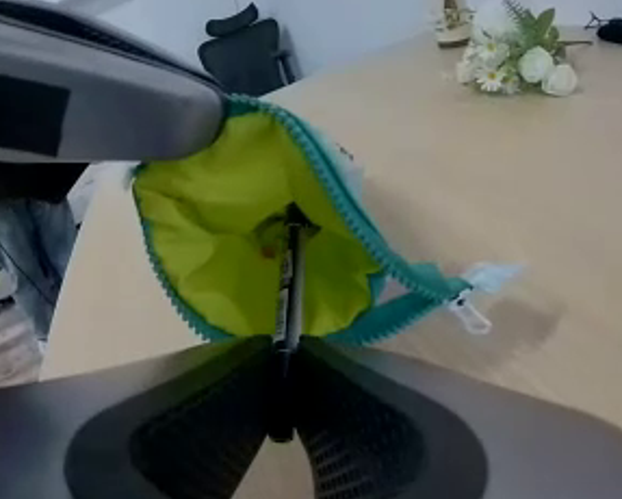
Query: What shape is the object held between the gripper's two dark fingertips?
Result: Long, thin and straight
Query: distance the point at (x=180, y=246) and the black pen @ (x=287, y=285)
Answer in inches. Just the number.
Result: 1.7
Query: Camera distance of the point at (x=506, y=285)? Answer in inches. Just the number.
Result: 7.0
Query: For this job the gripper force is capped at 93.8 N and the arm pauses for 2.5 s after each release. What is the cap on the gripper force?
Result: 93.8 N
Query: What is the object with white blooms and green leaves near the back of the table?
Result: It is a small bunch of flowers.
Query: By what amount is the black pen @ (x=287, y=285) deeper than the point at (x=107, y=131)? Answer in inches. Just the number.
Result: 2.2
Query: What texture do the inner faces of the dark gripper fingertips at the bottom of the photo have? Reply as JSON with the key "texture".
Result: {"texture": "ridged"}
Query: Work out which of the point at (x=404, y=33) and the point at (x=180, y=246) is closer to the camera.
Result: point at (x=180, y=246)
